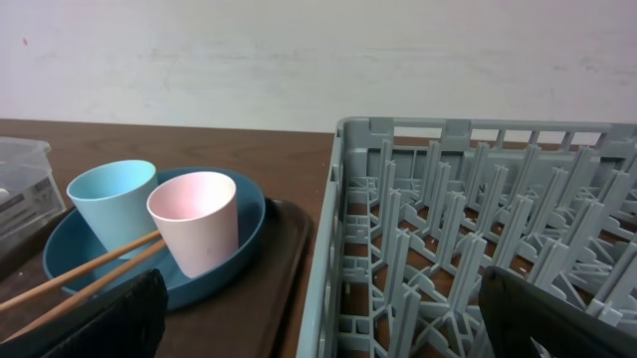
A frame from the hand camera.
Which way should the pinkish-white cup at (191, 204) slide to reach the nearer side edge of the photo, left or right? left
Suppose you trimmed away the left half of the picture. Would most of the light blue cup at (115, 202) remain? no
